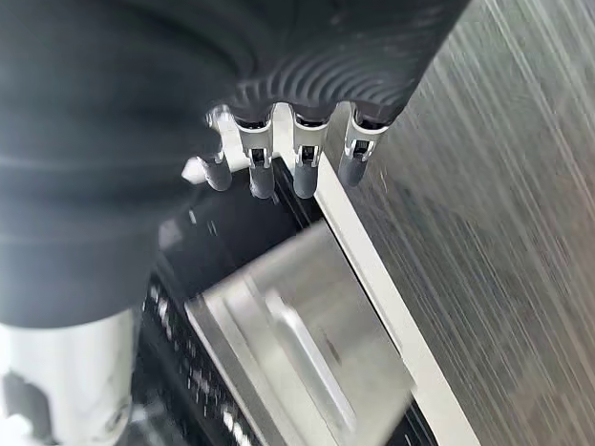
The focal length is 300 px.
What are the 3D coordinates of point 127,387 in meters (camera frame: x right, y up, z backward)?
(-0.036, -0.035, -0.061)

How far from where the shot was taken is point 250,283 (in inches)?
14.26

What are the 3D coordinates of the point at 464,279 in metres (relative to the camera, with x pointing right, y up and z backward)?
(0.396, -0.135, -0.735)

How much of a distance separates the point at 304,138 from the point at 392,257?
0.745 meters

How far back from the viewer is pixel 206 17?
0.142ft

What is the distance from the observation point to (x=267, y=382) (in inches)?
12.98

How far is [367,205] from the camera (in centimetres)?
83.6

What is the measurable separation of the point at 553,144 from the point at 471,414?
762 mm

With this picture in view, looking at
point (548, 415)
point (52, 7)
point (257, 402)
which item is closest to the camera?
point (52, 7)

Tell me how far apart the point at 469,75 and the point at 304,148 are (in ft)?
1.859

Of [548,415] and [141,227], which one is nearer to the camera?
[141,227]

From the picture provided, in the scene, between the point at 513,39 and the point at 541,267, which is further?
the point at 541,267

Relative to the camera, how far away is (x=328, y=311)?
41.0 centimetres

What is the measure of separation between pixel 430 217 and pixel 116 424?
76.2 centimetres

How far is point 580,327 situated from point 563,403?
221mm

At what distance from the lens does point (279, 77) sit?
6.7 cm

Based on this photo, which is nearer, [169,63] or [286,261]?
[169,63]

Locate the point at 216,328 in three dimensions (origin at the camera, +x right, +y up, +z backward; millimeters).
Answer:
(-88, -114, -319)

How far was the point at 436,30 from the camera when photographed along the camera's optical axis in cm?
6.2

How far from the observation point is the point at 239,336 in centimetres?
32.9

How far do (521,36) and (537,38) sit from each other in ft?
0.073

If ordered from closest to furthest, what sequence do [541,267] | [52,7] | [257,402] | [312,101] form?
[52,7]
[312,101]
[257,402]
[541,267]

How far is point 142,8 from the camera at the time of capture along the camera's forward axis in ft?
0.136
